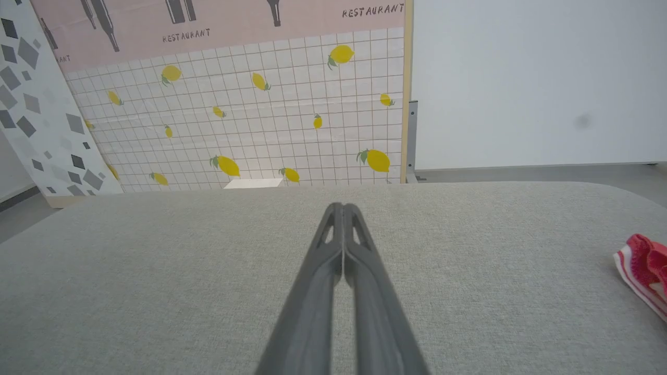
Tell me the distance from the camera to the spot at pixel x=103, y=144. 98.1 centimetres, roughly.
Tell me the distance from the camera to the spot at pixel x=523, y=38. 76.3 centimetres, roughly.
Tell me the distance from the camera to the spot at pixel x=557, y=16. 72.2 centimetres, roughly.
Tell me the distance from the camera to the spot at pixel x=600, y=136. 86.0 centimetres, roughly.
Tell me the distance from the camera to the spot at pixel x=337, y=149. 84.8 centimetres, roughly.
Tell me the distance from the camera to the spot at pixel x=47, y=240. 36.1 centimetres, roughly.
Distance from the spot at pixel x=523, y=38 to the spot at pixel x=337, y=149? The distance is about 67.1 centimetres.
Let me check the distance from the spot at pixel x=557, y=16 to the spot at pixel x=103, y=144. 163.4 centimetres
